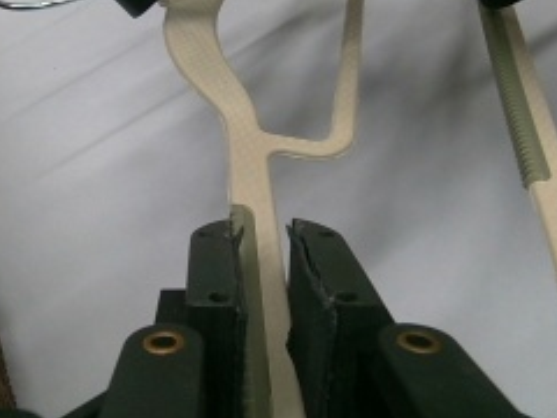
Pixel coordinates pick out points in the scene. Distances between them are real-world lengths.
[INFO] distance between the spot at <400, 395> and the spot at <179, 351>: 1.1 inches
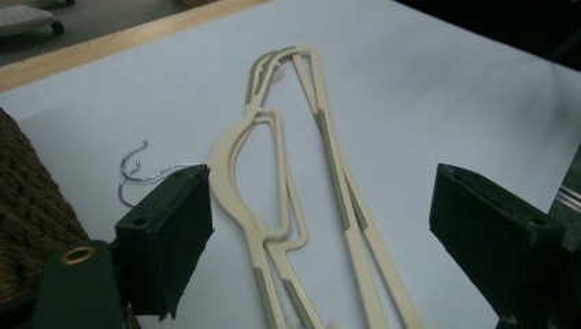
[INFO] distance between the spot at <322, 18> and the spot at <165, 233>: 19.9 inches
